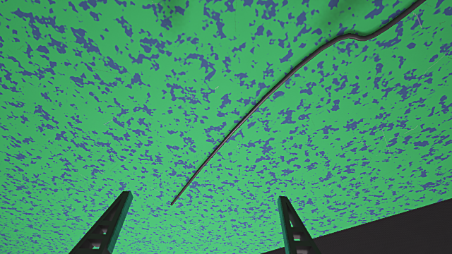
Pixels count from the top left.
How far does the hand need to go straight ahead to be even with the point at (246, 6)?
=> 8.0 centimetres
How far does the hand need to go straight ahead to be even with the point at (422, 154)?
=> 8.3 centimetres
How far does the hand need to go straight ahead to be even with the point at (320, 206)?
=> 8.7 centimetres
If the gripper were to line up with the point at (246, 6), would it shift left or right?
=> right
Looking down from my wrist, is the point at (422, 154) off to my left? Reply YES or NO.
=> NO
How much left-right adjustment before the fingers are lined up with the point at (320, 206)?
=> right 12.7 centimetres
